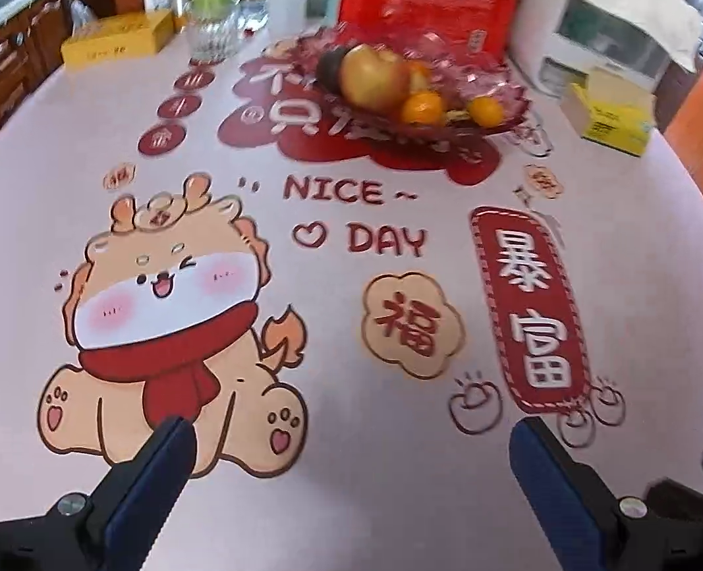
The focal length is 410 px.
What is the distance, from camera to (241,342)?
0.280 meters

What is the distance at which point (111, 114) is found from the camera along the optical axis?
415 millimetres

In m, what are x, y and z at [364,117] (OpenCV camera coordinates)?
(0.012, -0.155, 0.350)

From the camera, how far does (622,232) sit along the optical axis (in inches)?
16.10

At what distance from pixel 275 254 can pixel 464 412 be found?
191 millimetres

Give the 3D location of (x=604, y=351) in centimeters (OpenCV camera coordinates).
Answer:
(23.1, 5.7, 31.4)

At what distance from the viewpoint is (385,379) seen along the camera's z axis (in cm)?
27.9

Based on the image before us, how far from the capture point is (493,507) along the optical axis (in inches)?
9.27

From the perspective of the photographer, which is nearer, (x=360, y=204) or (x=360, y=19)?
(x=360, y=204)

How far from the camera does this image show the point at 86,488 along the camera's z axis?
20.5 centimetres

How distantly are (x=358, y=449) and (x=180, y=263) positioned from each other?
0.201m

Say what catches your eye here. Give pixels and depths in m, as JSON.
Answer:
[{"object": "dark fruit", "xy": [329, 66], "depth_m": 0.362}, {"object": "pale table", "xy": [417, 522], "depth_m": 0.227}]

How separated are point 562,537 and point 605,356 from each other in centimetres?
30.1

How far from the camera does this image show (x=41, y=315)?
0.266 meters

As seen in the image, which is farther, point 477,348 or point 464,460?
point 477,348

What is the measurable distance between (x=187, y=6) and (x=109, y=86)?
0.677 ft

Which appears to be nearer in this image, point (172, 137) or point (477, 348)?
point (477, 348)

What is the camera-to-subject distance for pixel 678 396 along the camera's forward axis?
0.976 ft
